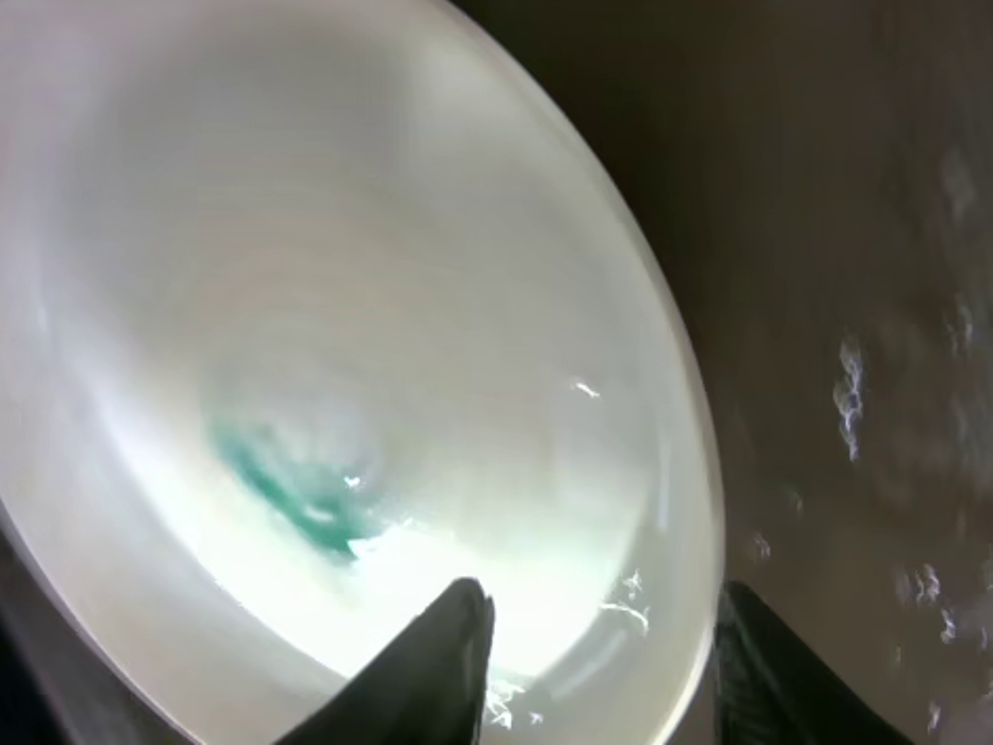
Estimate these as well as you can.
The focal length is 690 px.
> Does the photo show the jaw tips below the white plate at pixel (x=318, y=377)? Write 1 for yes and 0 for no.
1.
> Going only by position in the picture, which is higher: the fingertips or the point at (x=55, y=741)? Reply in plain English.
In the picture, the fingertips appear higher than the point at (x=55, y=741).
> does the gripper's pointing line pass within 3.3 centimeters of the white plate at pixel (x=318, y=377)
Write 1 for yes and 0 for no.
0
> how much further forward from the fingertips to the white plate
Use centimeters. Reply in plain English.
5.6 centimeters or so.
